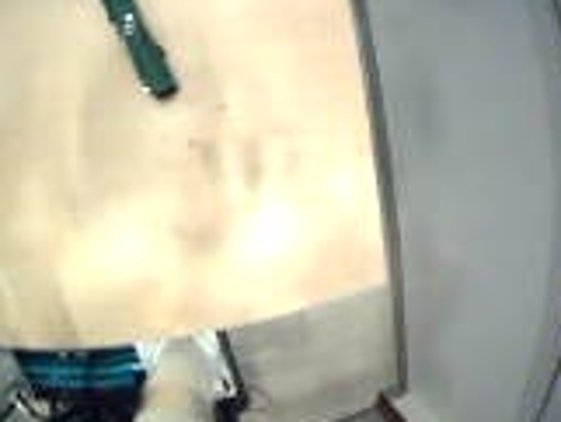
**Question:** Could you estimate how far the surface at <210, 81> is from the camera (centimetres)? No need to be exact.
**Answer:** 33 centimetres

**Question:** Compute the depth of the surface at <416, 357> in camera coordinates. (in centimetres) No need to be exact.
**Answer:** 122 centimetres

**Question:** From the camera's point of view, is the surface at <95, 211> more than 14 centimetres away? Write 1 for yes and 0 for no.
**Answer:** 1

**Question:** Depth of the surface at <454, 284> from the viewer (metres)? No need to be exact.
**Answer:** 0.84 metres

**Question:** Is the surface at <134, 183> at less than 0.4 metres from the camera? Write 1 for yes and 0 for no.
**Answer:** 1

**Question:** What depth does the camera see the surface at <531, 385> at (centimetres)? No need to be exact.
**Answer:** 51 centimetres

